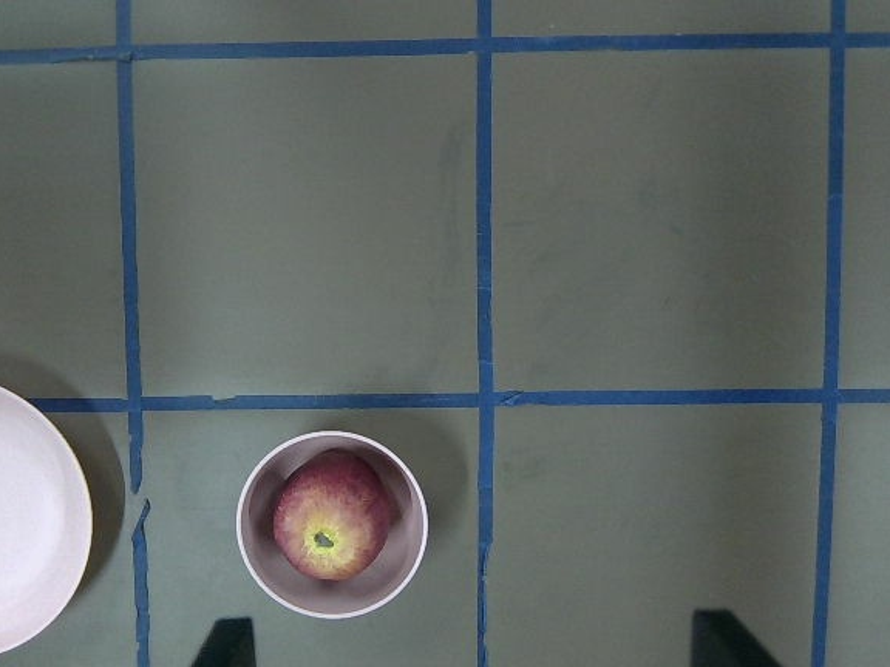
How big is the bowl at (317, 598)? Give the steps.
Real size ≈ 12.1 cm
Edges: (237, 524), (427, 524)
Size in pixels = 427 - 237 = 190 px
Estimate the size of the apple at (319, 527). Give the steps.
Real size ≈ 7.3 cm
Edges: (284, 554), (380, 482)
Size in pixels = √((380 - 284)² + (554 - 482)²) = 120 px
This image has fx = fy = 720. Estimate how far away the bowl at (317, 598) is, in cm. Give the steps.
Depth = focal length × real size / size in pixels = 720 × 12.1 / 190 = 45.9 cm
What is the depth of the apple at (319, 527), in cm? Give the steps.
Depth = focal length × real size / size in pixels = 720 × 7.3 / 120 = 43.8 cm
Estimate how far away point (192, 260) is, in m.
0.490
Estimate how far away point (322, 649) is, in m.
0.509
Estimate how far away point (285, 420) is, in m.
0.498
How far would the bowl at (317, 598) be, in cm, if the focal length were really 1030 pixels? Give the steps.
Depth = focal length × real size / size in pixels = 1030 × 12.1 / 190 = 65.6 cm
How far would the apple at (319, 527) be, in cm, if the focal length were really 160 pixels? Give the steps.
Depth = focal length × real size / size in pixels = 160 × 7.3 / 120 = 9.7 cm
